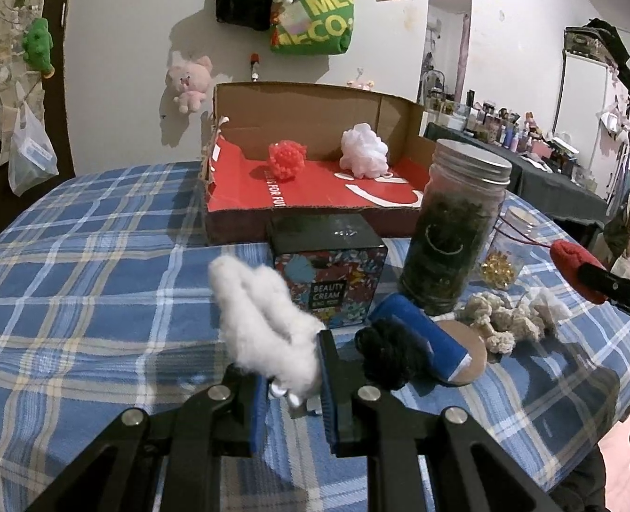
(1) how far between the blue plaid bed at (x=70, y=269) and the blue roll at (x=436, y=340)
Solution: 30.9 cm
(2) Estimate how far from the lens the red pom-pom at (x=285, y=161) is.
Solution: 38.0 cm
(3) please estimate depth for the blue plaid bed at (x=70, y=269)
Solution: 19.8 cm
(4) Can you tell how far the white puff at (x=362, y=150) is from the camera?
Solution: 42.4 cm
